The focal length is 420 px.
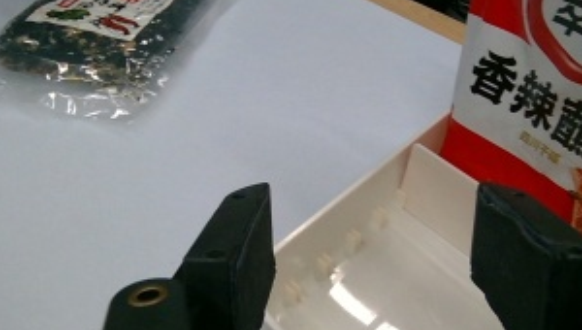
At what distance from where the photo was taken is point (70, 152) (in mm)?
339

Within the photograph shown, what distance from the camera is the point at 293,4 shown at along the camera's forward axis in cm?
49.0

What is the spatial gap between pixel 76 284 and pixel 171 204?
7.4 cm

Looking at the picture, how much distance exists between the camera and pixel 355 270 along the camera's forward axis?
0.829ft

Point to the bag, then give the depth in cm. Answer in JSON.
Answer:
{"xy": [101, 30], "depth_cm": 40.9}

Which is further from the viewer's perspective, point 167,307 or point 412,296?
point 412,296

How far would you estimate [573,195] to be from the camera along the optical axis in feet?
0.660

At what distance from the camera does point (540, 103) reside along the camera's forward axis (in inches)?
8.16

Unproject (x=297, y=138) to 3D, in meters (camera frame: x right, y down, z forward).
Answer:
(0.006, -0.021, 0.341)

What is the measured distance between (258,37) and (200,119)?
0.131 m

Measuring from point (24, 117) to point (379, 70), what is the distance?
0.306 m

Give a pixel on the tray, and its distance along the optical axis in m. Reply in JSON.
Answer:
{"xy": [354, 200], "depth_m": 0.240}

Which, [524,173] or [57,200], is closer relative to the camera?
[524,173]

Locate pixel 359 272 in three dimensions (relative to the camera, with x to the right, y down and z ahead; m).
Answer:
(0.042, 0.066, 0.252)

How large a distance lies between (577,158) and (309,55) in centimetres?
27.7

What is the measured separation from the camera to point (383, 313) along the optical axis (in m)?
0.235

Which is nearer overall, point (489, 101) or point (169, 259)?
point (489, 101)

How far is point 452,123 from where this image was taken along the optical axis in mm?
258

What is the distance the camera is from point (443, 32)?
47.0 cm
